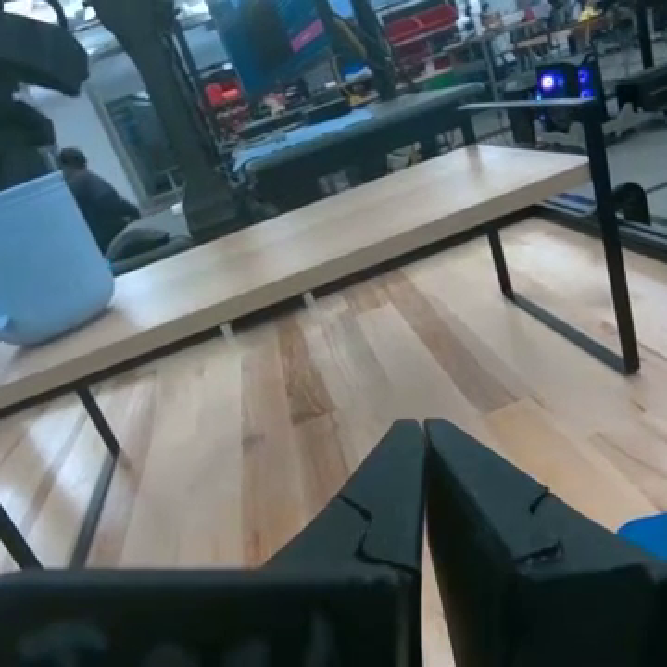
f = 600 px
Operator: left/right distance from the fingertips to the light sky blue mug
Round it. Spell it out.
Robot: Left eight inches
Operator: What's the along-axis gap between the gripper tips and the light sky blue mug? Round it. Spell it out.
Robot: Nine inches
